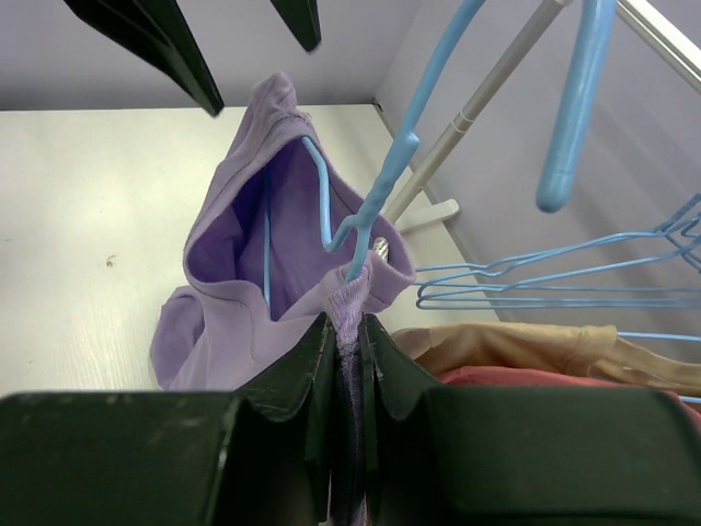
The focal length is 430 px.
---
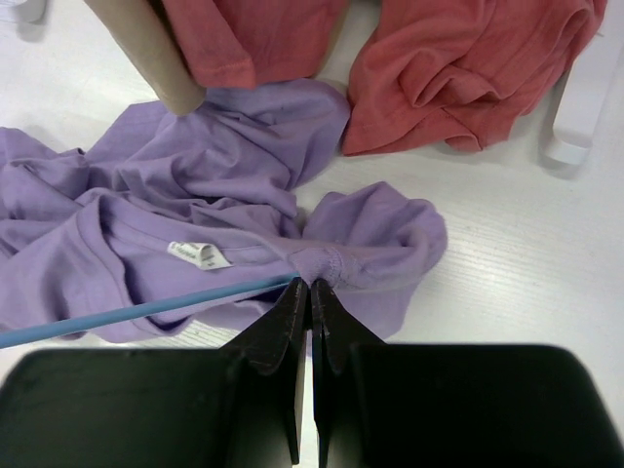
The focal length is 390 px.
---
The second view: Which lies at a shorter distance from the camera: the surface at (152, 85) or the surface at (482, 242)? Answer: surface at (152, 85)
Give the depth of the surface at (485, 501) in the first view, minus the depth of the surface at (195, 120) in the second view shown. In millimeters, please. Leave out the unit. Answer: -267
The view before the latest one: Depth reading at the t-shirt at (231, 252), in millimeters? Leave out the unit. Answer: 258
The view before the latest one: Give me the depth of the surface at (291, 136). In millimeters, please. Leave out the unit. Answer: 200
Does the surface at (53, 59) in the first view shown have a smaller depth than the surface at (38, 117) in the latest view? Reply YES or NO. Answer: NO
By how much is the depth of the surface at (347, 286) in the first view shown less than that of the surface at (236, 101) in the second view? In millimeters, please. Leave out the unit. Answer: 171
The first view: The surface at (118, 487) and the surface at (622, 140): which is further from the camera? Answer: surface at (622, 140)
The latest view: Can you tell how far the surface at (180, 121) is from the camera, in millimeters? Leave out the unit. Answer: 297
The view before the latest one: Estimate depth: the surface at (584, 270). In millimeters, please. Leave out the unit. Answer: 633
